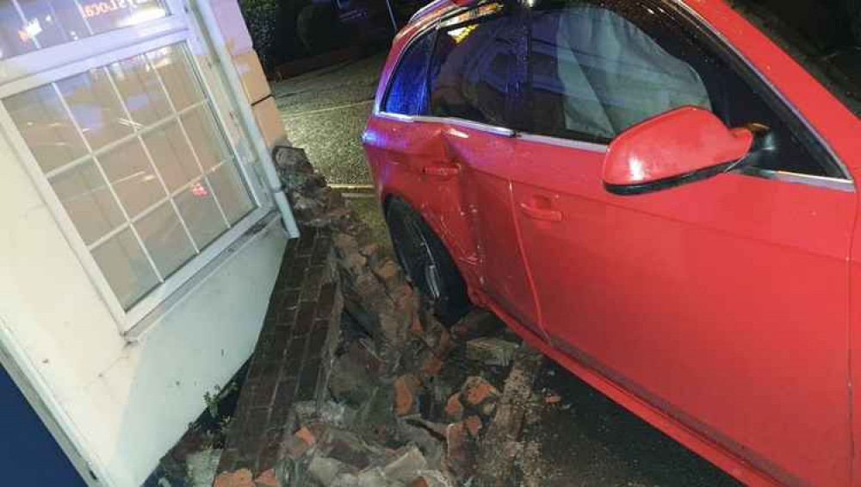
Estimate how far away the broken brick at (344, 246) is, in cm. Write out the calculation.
Edge pixels: (333, 245), (358, 245)
True size ~ 14.9 cm
Apparent size = 358 - 333 = 25 px
Focal length ~ 610 px
Depth = focal length * true size / apparent size = 610 * 14.9 / 25 = 363.6 cm
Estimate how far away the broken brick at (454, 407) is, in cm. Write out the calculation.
Edge pixels: (455, 393), (455, 419)
True size ~ 12.4 cm
Apparent size = 419 - 393 = 26 px
Depth = focal length * true size / apparent size = 610 * 12.4 / 26 = 290.9 cm
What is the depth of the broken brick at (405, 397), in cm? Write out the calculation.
Edge pixels: (406, 373), (408, 414)
True size ~ 20.7 cm
Apparent size = sqrt((408 - 406)**2 + (414 - 373)**2) = 41 px
Depth = focal length * true size / apparent size = 610 * 20.7 / 41 = 308.0 cm
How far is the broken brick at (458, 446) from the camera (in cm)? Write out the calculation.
Edge pixels: (460, 421), (461, 479)
True size ~ 25.8 cm
Apparent size = sqrt((461 - 460)**2 + (479 - 421)**2) = 58 px
Depth = focal length * true size / apparent size = 610 * 25.8 / 58 = 271.3 cm
